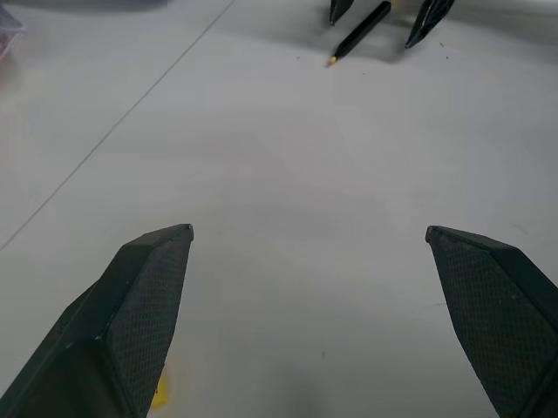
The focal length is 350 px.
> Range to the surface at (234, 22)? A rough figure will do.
~34 centimetres
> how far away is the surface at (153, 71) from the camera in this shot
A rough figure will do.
~30 centimetres
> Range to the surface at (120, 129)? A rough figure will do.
~26 centimetres
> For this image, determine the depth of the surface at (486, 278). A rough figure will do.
~7 centimetres
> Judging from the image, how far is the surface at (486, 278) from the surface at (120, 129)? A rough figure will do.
~27 centimetres
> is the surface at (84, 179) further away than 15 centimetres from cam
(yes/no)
yes
